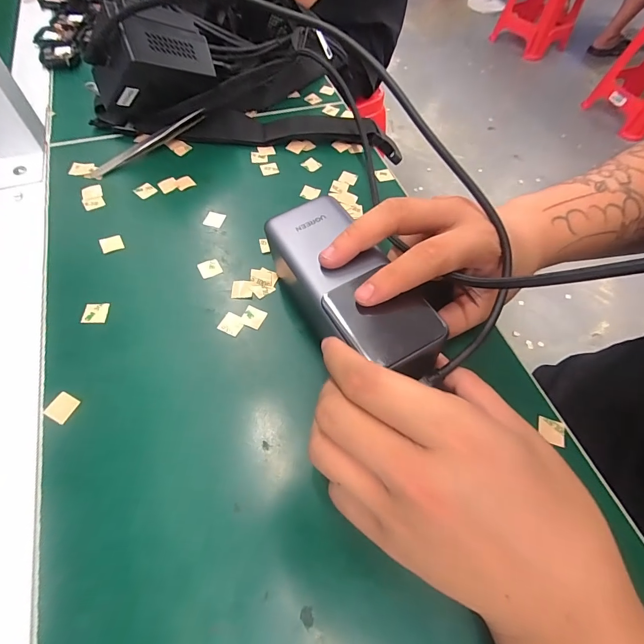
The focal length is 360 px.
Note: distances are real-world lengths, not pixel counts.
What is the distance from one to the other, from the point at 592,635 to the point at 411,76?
7.830ft

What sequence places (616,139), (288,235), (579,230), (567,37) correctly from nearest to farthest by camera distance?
(288,235), (579,230), (616,139), (567,37)

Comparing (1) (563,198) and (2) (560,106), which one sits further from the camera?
(2) (560,106)

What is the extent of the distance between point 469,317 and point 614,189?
15.5 centimetres

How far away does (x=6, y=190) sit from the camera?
30.4 centimetres

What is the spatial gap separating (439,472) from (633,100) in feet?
8.08

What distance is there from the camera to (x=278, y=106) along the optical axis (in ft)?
1.27

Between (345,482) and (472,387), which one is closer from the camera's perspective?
(345,482)

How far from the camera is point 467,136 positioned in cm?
167.4

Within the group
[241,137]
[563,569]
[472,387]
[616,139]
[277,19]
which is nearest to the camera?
[563,569]

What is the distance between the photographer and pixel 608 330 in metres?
1.17

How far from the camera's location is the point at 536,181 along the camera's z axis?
152.8 centimetres

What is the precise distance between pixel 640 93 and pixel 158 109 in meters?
2.44

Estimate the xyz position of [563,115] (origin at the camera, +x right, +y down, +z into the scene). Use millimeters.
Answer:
(1208, -1029, 1798)

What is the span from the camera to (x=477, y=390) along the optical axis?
194 mm

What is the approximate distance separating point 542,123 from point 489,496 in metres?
2.19

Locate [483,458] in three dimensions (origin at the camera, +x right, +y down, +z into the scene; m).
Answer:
(0.061, 0.052, 0.136)

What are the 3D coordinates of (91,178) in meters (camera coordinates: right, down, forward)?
(-0.202, -0.126, 0.316)

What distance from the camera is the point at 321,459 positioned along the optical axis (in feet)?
0.54

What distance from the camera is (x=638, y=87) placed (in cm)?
178.6

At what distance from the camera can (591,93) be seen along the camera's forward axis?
6.150 feet

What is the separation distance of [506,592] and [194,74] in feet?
1.30

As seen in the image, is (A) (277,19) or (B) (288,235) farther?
(A) (277,19)
